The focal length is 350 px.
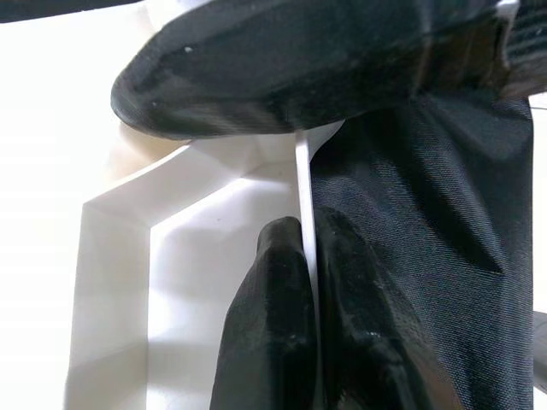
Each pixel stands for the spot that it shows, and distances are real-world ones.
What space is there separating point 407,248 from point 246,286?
0.07 metres

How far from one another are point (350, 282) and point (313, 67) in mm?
38

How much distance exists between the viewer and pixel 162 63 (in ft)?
0.23

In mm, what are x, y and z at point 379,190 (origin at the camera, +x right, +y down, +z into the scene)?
(36, -5, 123)

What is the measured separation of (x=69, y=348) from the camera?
10.2 cm

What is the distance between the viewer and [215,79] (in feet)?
0.22

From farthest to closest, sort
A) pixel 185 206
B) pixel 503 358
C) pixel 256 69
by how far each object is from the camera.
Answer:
pixel 185 206, pixel 503 358, pixel 256 69

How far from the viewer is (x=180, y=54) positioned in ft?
0.22

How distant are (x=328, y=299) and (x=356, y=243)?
14 millimetres

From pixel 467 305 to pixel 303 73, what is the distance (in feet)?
0.30

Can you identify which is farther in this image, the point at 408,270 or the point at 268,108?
the point at 408,270

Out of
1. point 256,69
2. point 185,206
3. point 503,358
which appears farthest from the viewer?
point 185,206

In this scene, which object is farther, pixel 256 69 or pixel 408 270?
pixel 408 270

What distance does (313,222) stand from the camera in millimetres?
80

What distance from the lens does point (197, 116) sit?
7.6 centimetres

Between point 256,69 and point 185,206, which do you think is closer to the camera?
point 256,69

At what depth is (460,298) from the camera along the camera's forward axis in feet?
0.36

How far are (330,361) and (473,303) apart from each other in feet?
0.22

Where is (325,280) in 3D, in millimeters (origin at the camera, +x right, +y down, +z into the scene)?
(9, 15, 67)

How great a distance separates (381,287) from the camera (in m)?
0.06

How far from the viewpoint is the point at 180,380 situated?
125 mm

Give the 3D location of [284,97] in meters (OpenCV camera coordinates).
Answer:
(0.001, -0.020, 0.065)
